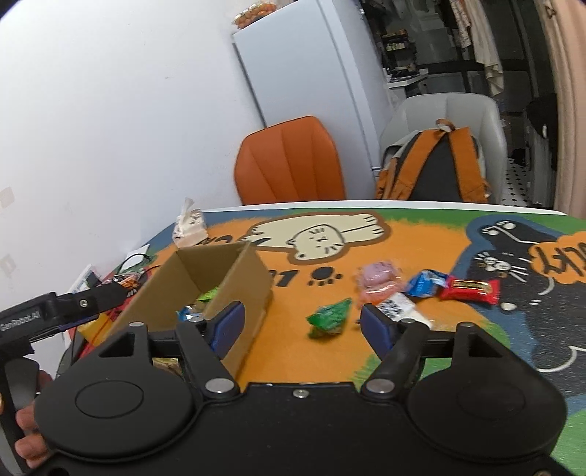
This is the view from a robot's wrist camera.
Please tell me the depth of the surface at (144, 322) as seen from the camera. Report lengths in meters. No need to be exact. 0.34
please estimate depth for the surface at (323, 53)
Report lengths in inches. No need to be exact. 37
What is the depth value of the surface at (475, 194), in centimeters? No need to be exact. 61
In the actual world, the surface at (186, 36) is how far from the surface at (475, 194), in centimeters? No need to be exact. 127
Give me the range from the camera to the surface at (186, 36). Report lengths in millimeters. 883
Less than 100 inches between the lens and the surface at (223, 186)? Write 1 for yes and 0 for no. 1
